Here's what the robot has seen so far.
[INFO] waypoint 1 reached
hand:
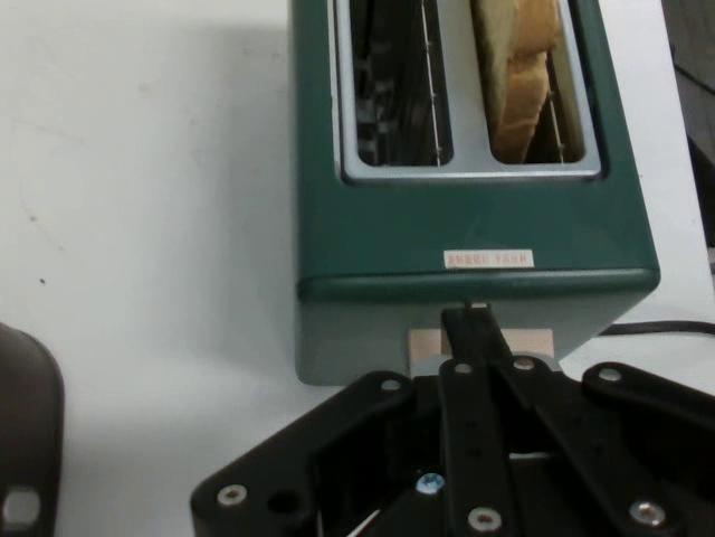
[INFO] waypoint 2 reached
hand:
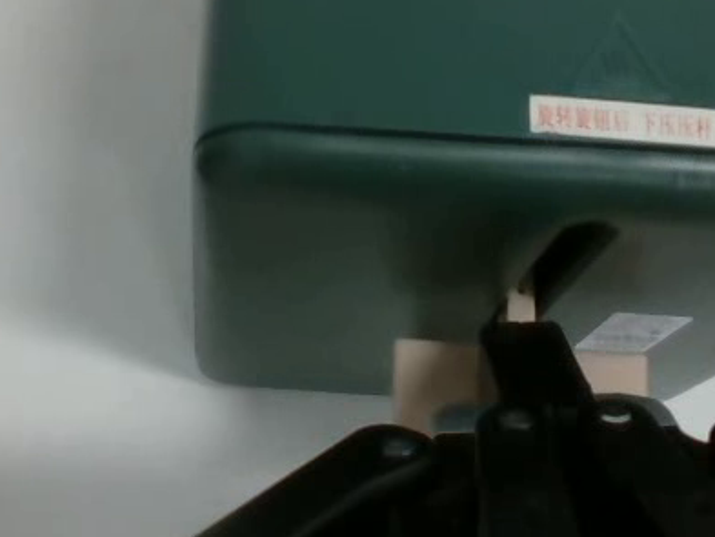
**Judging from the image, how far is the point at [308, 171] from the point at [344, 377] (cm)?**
About 12.9 centimetres, straight-line.

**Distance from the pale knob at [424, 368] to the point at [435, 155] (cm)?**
Looks like 5.6 centimetres.

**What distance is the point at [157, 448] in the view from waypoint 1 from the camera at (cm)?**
Approximately 34.8 centimetres.

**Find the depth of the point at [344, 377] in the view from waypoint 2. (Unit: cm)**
That's 28.4 centimetres.

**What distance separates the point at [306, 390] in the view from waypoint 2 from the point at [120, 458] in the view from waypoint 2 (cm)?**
Somewhere around 5.3 centimetres.

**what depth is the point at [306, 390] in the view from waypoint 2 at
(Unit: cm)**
Looks like 30.2 centimetres.

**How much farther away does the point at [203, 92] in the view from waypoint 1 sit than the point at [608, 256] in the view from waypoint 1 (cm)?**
Roughly 20.3 centimetres.

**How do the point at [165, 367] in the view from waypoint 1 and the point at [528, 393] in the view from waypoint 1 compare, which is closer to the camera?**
Going with the point at [528, 393] in the view from waypoint 1.

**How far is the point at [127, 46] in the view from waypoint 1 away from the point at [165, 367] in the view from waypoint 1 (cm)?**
It comes to 21.7 centimetres.

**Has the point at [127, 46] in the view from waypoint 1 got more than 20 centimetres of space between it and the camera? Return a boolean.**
True

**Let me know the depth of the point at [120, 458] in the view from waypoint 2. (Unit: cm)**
Its depth is about 29.6 centimetres.

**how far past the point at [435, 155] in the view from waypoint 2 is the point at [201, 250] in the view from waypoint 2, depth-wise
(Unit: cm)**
3.8 centimetres farther.

